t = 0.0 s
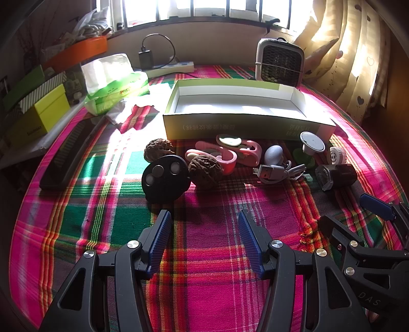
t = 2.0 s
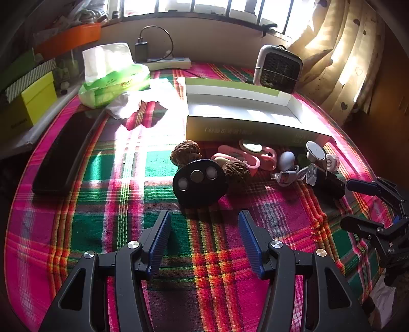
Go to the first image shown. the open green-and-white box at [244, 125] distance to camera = 17.1 cm.
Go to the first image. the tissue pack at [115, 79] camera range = 25.1 cm.
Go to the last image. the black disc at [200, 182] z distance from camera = 13.2 cm.
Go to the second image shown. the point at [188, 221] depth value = 12.8 cm.
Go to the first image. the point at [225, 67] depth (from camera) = 47.9 cm.
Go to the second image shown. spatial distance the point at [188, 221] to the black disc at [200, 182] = 3.4 cm.
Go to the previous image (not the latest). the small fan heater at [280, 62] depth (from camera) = 26.3 cm.
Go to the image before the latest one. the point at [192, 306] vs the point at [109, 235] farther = The point at [109, 235].
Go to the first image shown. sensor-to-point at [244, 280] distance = 9.2 cm.
